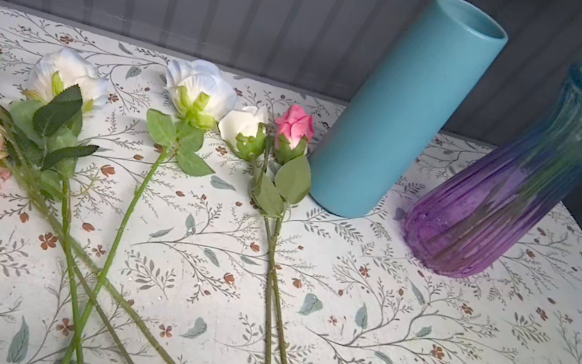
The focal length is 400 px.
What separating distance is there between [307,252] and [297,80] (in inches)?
13.62

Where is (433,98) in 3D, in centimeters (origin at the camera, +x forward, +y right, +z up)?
(44.5, 12.4, 6.8)

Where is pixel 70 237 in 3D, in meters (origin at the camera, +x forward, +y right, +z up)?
(0.308, -0.185, -0.042)

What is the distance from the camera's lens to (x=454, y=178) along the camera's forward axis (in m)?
0.542

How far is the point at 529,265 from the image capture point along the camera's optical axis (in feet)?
2.191

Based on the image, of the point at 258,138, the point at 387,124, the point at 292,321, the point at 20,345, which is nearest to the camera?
the point at 20,345

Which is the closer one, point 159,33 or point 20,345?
point 20,345

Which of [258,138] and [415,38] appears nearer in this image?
[415,38]

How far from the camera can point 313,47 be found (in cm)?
69.5

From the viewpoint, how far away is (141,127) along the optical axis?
466 millimetres

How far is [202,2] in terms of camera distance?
0.603 metres

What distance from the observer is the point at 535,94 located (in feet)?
2.822

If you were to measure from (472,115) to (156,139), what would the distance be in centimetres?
63.6

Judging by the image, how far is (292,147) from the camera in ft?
1.716

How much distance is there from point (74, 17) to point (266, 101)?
11.80 inches

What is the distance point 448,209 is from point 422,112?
5.01 inches

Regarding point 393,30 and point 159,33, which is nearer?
point 159,33

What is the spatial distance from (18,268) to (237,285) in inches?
7.94

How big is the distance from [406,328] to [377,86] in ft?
0.782

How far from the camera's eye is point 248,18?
25.07 inches

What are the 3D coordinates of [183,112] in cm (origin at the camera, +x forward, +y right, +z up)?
(48.3, -13.0, 7.7)

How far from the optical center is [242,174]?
0.499 meters

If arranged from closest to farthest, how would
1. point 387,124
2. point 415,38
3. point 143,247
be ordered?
1. point 143,247
2. point 415,38
3. point 387,124
